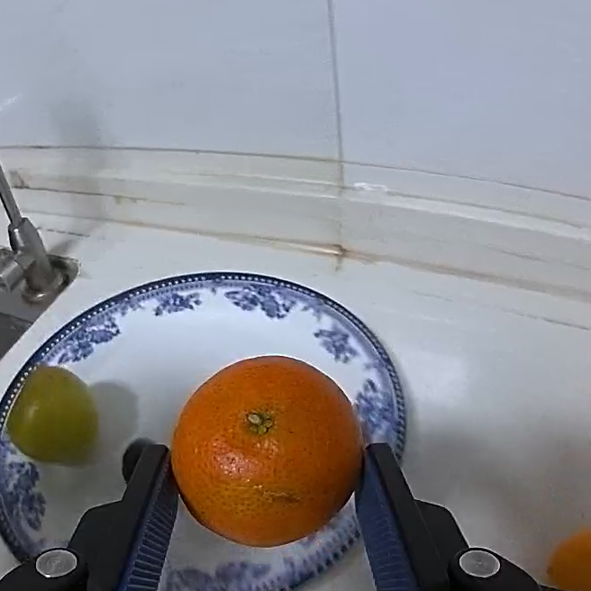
Q: With the gripper camera view in mind, would the big orange @ (265, 439) be narrower than 1.8 cm?
[a] No
[b] Yes
A: [a] No
Q: Measured against the blue-patterned white plate @ (159, 337), does the big orange @ (265, 439) sit left or right in the frame?
[a] right
[b] left
A: [a] right
Q: In this wrist photo, which way must the yellow-green fruit @ (55, 414) be shifted sideways to sit at the horizontal centre?
[a] left
[b] right
A: [b] right
Q: Is the blue-patterned white plate @ (159, 337) at a larger or smaller distance from the camera than the big orange @ (265, 439)? Choose farther or closer.
[a] farther
[b] closer
A: [a] farther
Q: depth check: moving the yellow-green fruit @ (55, 414) to the big orange @ (265, 439), does it go closer to the camera or farther from it?
[a] farther
[b] closer
A: [b] closer
